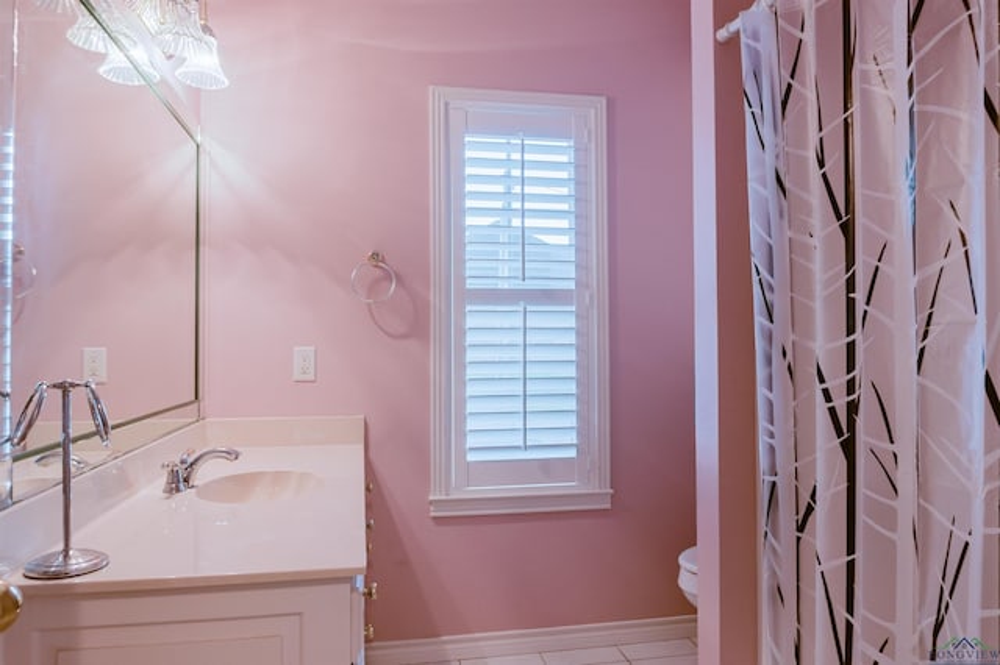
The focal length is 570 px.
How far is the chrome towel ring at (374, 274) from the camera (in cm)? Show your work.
Edge pixels: (364, 257), (392, 296)
Physical span ≈ 18.4 cm
Apparent span = √((392 - 364)² + (296 - 257)²) = 48 px
Depth = focal length · physical span / apparent span = 570 · 18.4 / 48 = 218.5 cm
